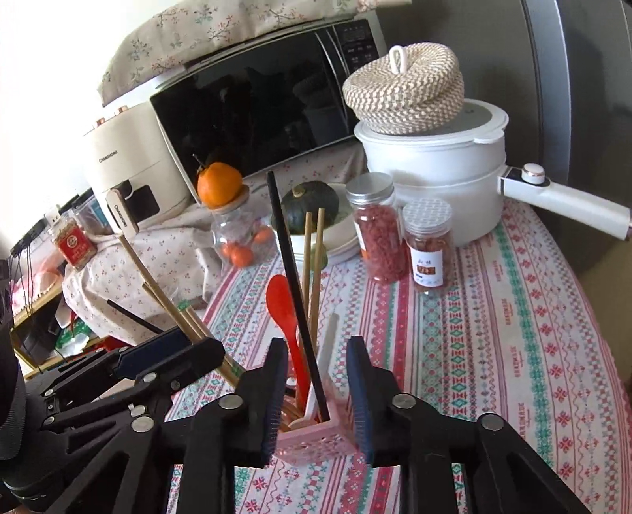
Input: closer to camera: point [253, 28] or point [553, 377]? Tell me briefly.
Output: Point [553, 377].
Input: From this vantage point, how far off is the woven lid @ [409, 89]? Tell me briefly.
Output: Looks like 10.7 inches.
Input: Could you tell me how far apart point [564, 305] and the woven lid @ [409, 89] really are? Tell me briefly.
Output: Straight line: 13.1 inches.
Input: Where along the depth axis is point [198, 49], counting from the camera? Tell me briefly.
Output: 14.5 inches from the camera.
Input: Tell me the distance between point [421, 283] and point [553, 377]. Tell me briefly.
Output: Somewhere around 8.3 inches.
